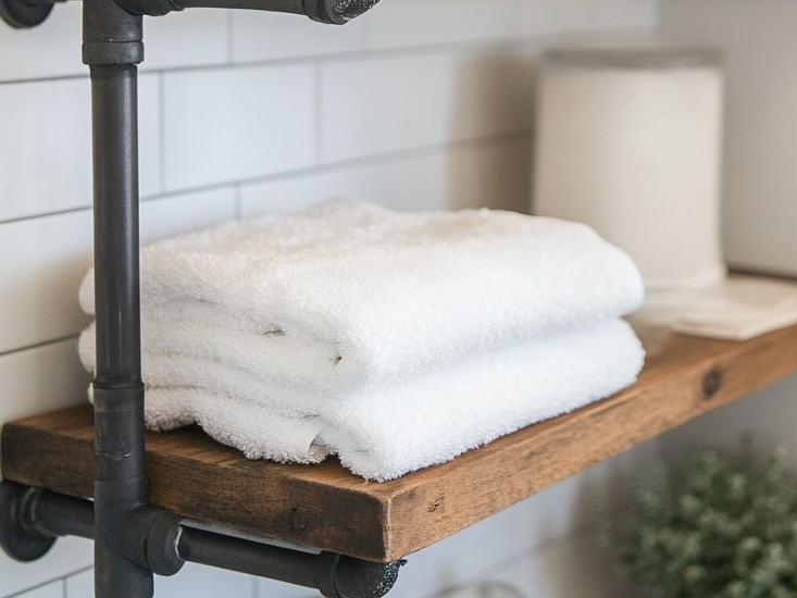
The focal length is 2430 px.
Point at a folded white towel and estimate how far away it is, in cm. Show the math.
Position in the image: (391, 282)
Edge pixels: (85, 282), (642, 286)
Size in pixels = √((642 − 85)² + (286 − 282)²) = 557 px
True size ≈ 36.4 cm
Depth = focal length × true size / size in pixels = 2430 × 36.4 / 557 = 158.8 cm
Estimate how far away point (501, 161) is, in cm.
209.9
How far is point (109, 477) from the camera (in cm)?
153.0
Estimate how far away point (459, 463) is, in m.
1.54
